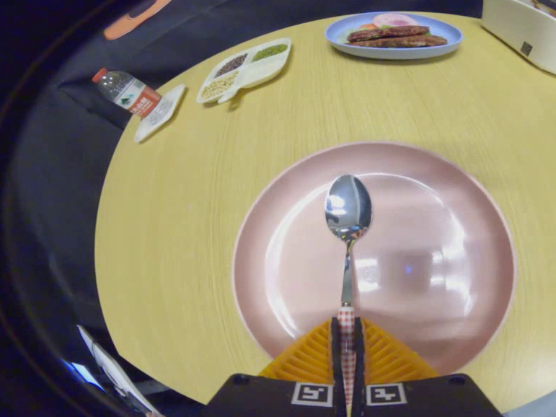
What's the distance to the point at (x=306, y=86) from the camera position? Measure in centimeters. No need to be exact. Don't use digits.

Twenty-five centimetres

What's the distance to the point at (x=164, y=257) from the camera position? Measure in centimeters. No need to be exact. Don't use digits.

Twenty-seven centimetres

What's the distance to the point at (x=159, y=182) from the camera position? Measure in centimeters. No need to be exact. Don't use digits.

Thirty-two centimetres

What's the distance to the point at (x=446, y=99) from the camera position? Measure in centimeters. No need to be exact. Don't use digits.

Seventeen centimetres

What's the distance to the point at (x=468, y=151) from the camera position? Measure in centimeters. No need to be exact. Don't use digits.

Fifteen centimetres

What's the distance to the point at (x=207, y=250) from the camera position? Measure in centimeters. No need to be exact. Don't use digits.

Twenty-four centimetres

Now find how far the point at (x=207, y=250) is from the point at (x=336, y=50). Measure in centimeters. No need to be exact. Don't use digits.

Thirty-five centimetres

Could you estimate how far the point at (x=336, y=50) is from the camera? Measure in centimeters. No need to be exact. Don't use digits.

Twenty-six centimetres

